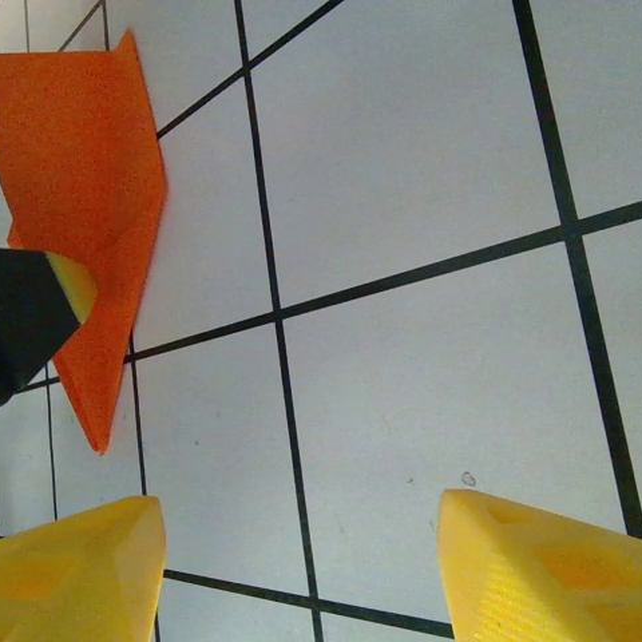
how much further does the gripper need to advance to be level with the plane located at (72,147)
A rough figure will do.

21 cm

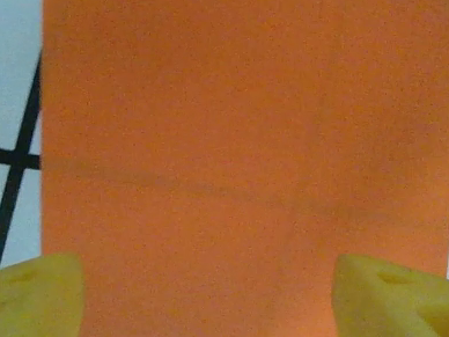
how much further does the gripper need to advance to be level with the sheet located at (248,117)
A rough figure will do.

7 cm

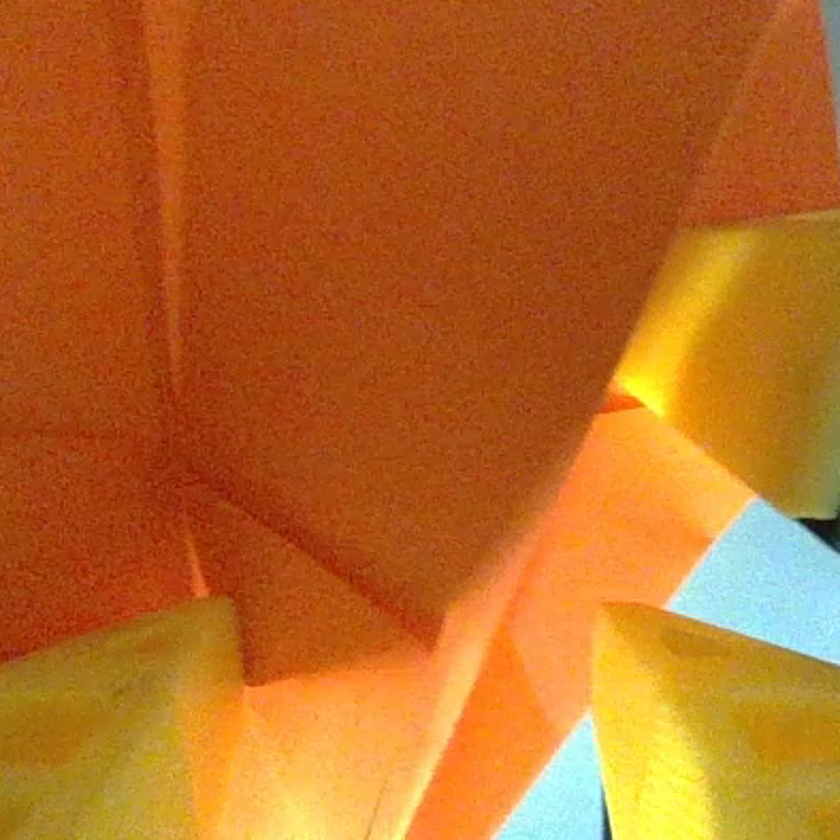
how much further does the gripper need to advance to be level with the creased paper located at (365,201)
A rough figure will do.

1 cm

